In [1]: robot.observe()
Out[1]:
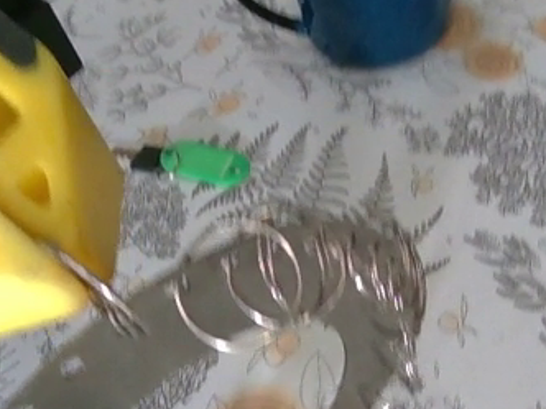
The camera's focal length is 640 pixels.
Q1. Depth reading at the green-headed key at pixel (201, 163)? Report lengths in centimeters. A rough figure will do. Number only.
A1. 34

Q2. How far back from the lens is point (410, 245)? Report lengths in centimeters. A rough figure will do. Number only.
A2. 28

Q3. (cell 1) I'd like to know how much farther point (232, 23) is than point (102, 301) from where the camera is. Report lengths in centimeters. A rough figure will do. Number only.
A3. 31

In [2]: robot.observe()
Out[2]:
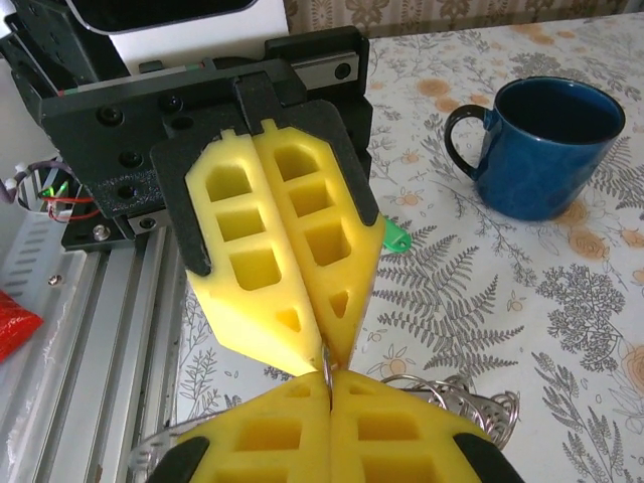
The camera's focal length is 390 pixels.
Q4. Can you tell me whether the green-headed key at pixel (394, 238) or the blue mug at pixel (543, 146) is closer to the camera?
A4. blue mug

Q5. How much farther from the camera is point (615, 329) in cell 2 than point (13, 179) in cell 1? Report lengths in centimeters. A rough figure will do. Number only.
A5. 16

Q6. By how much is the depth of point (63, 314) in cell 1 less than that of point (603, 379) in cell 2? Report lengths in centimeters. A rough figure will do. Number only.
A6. 14

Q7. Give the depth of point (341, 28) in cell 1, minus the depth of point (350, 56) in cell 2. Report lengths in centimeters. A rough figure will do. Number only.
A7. 20

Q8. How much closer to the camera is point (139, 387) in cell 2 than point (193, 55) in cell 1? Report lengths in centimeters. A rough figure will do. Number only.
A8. 14

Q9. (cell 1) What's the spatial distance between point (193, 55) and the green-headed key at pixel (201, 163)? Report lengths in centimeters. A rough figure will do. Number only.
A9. 10

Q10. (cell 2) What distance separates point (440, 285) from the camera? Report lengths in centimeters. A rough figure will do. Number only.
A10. 29

